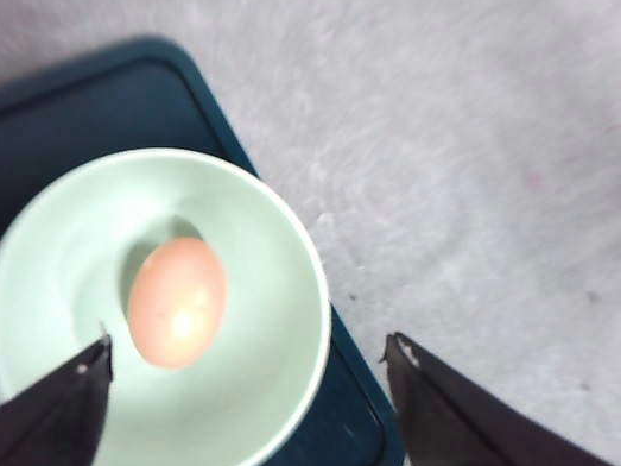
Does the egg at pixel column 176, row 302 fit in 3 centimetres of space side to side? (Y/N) N.
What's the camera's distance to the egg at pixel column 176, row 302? 25.5 centimetres from the camera.
